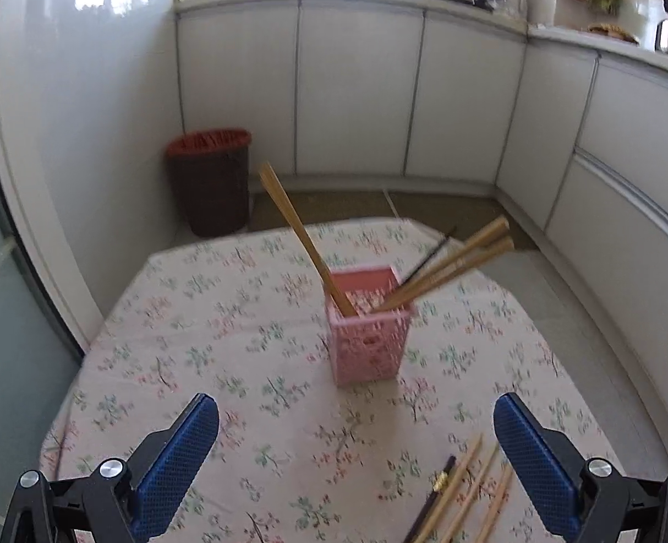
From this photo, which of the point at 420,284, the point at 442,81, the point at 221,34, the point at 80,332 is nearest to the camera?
the point at 420,284

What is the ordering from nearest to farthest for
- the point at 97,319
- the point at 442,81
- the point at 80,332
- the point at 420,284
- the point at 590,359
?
the point at 420,284, the point at 80,332, the point at 97,319, the point at 590,359, the point at 442,81

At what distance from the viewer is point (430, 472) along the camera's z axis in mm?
266

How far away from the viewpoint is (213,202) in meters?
0.96

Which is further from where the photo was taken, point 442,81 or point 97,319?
point 442,81

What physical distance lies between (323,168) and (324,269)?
100.0 cm

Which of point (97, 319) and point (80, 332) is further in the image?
point (97, 319)

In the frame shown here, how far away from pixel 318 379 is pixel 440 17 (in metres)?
1.16

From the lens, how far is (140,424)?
0.956 ft

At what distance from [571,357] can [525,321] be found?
44.5cm

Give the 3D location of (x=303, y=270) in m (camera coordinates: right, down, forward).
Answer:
(-0.044, -0.002, 0.487)

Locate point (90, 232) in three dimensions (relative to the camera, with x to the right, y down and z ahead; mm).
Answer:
(-495, -92, 557)

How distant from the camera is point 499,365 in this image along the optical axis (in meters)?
0.36

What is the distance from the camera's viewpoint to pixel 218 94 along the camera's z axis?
1.00 m

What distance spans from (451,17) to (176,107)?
3.161 ft

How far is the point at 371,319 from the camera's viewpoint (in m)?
0.28

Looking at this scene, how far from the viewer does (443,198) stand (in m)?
1.31

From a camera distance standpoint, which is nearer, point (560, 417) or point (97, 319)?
point (560, 417)

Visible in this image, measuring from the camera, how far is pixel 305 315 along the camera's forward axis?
1.399 feet

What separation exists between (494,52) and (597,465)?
1.32m

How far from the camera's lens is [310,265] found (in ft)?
1.63

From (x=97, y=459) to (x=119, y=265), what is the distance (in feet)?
1.77

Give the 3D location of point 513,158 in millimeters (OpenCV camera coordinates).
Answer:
(678, -451, 1132)
